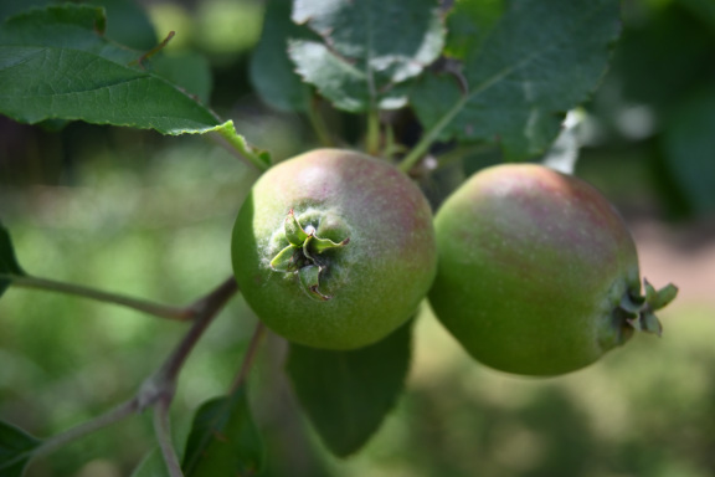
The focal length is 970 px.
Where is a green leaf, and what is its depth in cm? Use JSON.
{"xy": [350, 388], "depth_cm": 22.3}
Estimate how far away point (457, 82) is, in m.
0.21
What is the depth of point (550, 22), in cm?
20.1
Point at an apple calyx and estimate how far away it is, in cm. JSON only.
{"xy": [304, 256], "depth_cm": 16.0}
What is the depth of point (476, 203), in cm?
18.9
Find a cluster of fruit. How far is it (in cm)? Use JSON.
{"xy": [459, 257], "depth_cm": 18.6}
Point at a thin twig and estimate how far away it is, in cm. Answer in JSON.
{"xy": [155, 381], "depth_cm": 19.0}
